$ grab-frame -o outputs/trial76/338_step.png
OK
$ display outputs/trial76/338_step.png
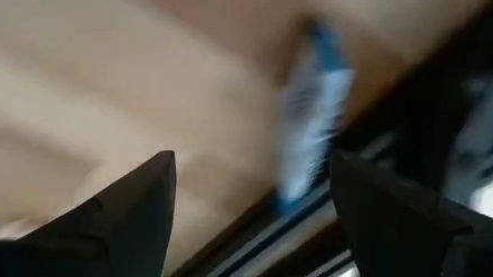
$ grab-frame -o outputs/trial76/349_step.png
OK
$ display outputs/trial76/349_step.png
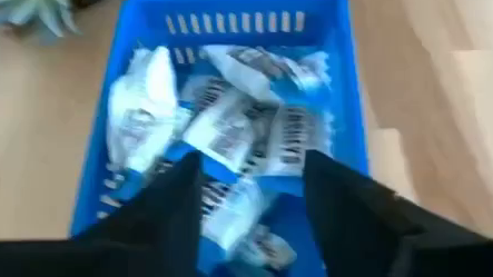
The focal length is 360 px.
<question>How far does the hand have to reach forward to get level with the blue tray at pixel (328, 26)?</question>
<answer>Approx. 0.087 m</answer>
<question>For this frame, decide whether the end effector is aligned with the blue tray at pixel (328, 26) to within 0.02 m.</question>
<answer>No</answer>
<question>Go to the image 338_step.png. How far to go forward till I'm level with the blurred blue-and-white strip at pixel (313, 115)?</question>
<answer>Approx. 0.035 m</answer>
